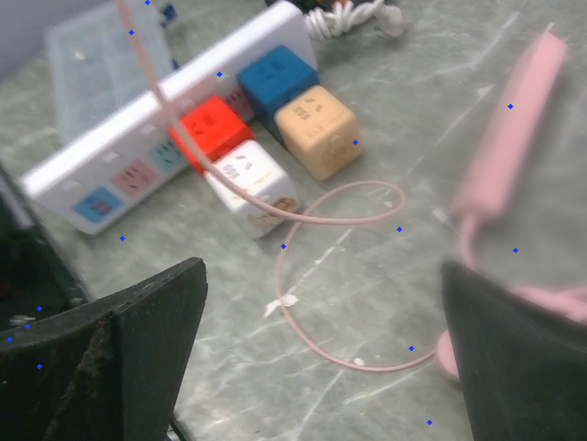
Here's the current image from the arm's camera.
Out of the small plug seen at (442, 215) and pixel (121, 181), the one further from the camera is pixel (121, 181).
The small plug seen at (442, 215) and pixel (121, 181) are 0.304m apart.
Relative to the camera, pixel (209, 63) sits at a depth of 0.381m.
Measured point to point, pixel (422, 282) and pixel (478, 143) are 0.151m apart.
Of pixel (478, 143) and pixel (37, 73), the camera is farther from pixel (37, 73).
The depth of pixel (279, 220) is 0.372m.
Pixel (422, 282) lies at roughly 0.329m from the camera.
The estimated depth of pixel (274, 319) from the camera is 0.347m.
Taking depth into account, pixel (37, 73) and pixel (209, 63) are 0.330m apart.
